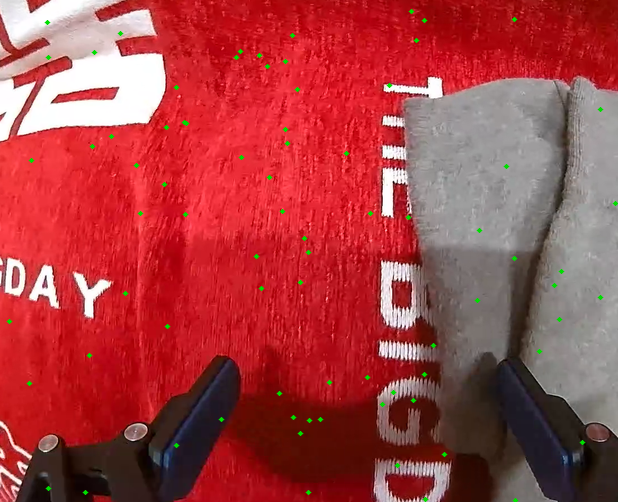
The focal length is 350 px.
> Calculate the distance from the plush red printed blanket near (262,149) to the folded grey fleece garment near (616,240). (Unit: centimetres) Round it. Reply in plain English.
Around 18 centimeters, point to point.
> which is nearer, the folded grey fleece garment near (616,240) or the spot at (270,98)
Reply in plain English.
That would be the folded grey fleece garment near (616,240).
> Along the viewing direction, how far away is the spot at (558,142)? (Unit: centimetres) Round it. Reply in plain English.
It's roughly 13 centimeters from the lens.
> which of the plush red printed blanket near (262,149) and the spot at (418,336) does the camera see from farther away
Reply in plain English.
The more distant is the plush red printed blanket near (262,149).
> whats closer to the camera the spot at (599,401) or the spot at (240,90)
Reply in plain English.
The spot at (599,401).
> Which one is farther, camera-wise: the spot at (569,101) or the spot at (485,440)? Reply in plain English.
The spot at (569,101) is further away.
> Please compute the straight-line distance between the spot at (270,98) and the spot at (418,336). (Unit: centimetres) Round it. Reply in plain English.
roughly 15 centimeters
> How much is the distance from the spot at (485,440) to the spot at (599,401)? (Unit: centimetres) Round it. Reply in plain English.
It comes to 5 centimeters.
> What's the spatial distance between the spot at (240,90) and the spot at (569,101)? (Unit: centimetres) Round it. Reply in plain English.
I'd say 18 centimeters.
